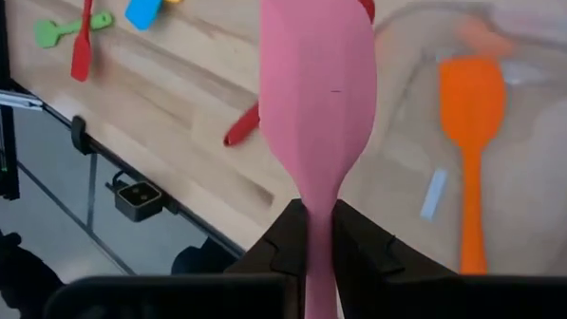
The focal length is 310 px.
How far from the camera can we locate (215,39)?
1.067 ft

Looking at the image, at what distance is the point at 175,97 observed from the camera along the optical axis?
0.38 meters

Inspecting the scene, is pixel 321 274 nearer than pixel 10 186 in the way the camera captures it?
Yes

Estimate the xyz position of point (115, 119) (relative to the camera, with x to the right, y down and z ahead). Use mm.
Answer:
(-247, -59, 447)

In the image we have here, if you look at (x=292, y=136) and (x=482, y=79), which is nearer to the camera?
(x=292, y=136)

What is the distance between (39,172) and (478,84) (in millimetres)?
3094

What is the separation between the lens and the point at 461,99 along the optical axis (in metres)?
0.22

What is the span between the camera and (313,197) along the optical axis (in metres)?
0.09

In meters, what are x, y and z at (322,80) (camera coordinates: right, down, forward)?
(0.012, -0.024, 0.091)

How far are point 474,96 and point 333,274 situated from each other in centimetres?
19.5

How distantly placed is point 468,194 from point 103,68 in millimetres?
474

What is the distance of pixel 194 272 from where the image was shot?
2.696 feet

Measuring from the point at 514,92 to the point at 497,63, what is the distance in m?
0.02

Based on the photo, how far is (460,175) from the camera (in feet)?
0.78

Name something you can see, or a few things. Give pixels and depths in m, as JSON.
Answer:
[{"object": "orange spatula", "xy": [471, 129], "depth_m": 0.225}, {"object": "pink spatula", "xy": [318, 91], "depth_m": 0.091}]

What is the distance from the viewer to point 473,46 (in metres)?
0.21

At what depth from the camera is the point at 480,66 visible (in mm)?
215

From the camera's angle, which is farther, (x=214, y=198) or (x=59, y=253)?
(x=59, y=253)
